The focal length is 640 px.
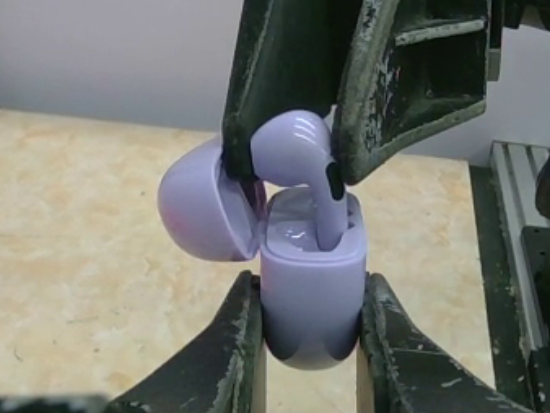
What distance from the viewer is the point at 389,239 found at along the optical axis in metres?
0.633

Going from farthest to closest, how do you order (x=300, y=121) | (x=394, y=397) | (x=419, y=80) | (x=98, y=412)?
(x=419, y=80) > (x=300, y=121) > (x=394, y=397) > (x=98, y=412)

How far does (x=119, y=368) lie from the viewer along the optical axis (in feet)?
1.579

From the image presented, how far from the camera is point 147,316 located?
0.530 metres

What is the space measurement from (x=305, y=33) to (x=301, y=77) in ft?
0.037

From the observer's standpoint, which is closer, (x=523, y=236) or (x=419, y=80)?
(x=419, y=80)

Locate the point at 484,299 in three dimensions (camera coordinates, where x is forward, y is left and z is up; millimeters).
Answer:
(554, -186, -83)

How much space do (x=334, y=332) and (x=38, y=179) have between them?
666 mm

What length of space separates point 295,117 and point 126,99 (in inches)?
32.27

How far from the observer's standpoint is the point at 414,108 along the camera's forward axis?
15.8 cm

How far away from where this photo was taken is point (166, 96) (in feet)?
2.899

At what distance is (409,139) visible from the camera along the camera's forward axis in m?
0.143

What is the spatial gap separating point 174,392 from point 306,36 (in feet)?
0.305

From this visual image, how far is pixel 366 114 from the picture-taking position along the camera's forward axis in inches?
4.69

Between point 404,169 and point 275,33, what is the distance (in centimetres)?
64.5

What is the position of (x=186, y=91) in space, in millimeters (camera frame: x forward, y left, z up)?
(874, 119, 156)

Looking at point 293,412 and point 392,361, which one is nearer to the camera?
point 392,361

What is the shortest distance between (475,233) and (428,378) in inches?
23.15

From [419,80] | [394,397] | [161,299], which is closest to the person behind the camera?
[394,397]

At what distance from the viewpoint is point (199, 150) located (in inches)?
4.87

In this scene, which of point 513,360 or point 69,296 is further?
point 69,296

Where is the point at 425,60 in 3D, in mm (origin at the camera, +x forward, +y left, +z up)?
(169, -41, 39)

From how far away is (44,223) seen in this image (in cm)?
64.6
